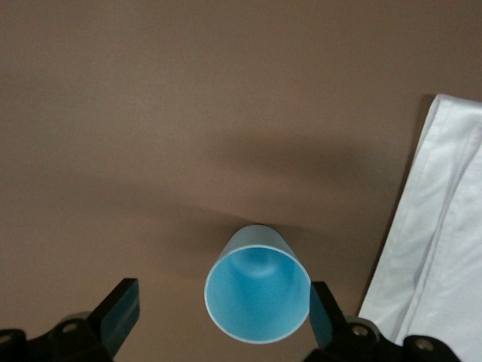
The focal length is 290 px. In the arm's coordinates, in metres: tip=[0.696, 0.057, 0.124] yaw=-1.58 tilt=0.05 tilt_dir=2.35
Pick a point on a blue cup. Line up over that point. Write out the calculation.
Blue cup: at (257, 288)
Spot straight below the gripper: (235, 242)
Error right in the picture ≈ 0.018 m
Error up in the picture ≈ -0.048 m
Picture right, in the arm's axes = (cos(yaw), sin(yaw)) = (cos(-1.58), sin(-1.58)) = (-0.009, -1.000)
Picture up, in the arm's axes = (-sin(yaw), cos(yaw)) = (1.000, -0.009)
Move = error right · picture right + error up · picture up = 0.018 · (-0.009, -1.000) + (-0.048) · (1.000, -0.009) = (-0.048, -0.018) m
Target = tip + move = (0.696, 0.057) + (-0.048, -0.018) = (0.648, 0.039) m
Length of the move = √((-0.048)² + (-0.018)²) = 0.051 m
Lined up to begin with (within 0.02 m)? 0.051 ≥ 0.02, so no
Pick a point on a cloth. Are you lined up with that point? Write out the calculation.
Cloth: at (425, 286)
Spot straight below the gripper: (235, 242)
Error right in the picture ≈ 0.186 m
Error up in the picture ≈ -0.055 m
Picture right, in the arm's axes = (cos(yaw), sin(yaw)) = (cos(-1.58), sin(-1.58)) = (-0.009, -1.000)
Picture up, in the arm's axes = (-sin(yaw), cos(yaw)) = (1.000, -0.009)
Move = error right · picture right + error up · picture up = 0.186 · (-0.009, -1.000) + (-0.055) · (1.000, -0.009) = (-0.057, -0.186) m
Target = tip + move = (0.696, 0.057) + (-0.057, -0.186) = (0.639, -0.129) m
Length of the move = √((-0.057)² + (-0.186)²) = 0.195 m
Lined up (within 0.02 m)? 0.195 ≥ 0.02, so no
